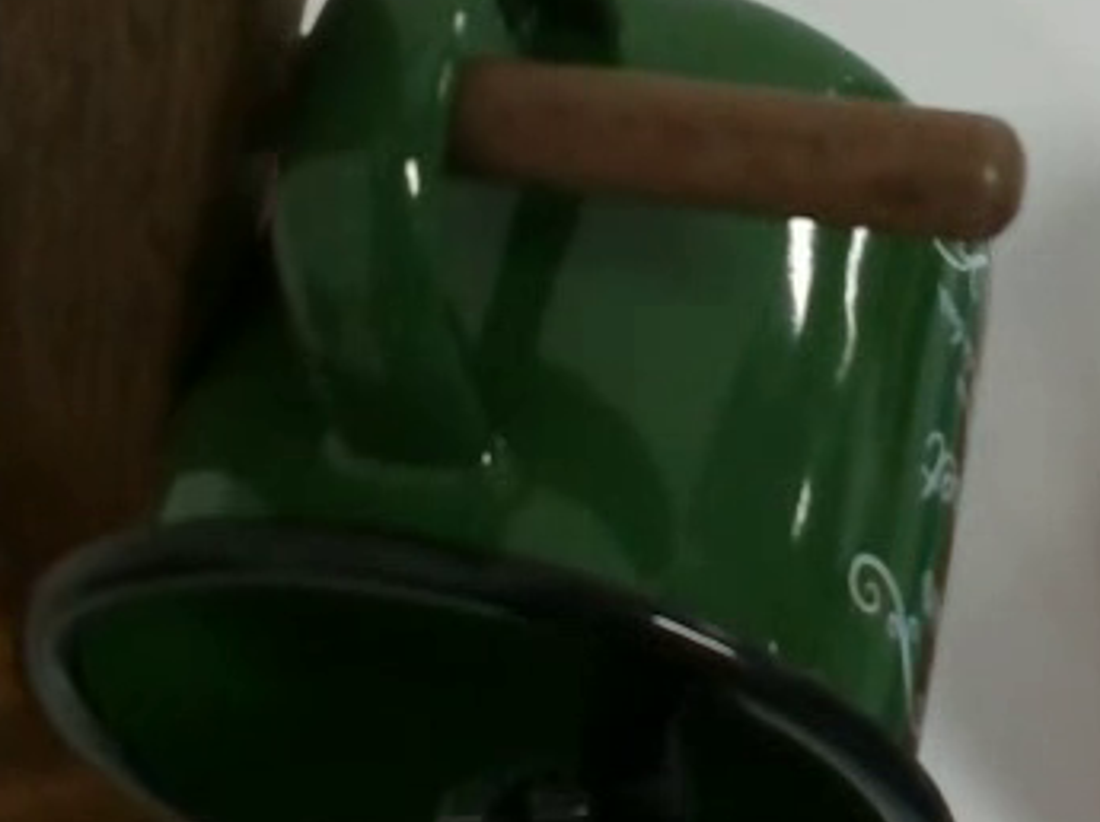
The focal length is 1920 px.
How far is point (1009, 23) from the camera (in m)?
0.36
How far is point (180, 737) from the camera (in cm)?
19.1
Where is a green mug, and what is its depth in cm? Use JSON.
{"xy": [693, 415], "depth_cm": 16.5}
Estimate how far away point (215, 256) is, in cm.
16.5
